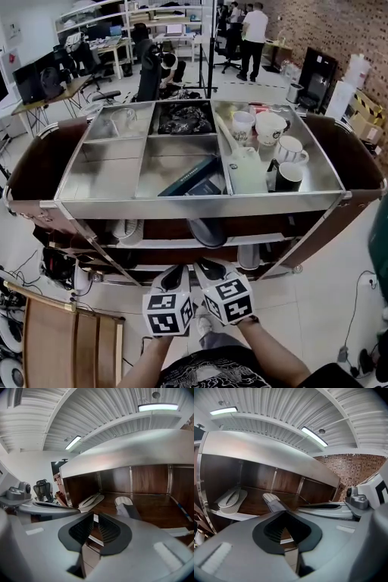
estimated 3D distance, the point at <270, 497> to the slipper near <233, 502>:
22.4 centimetres
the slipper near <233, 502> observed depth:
19.0 centimetres
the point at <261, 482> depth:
53.5 centimetres
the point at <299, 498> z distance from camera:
64.3 centimetres
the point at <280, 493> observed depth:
61.1 centimetres
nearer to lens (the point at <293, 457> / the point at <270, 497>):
the point at <293, 457>
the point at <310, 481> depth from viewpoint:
62.8 centimetres
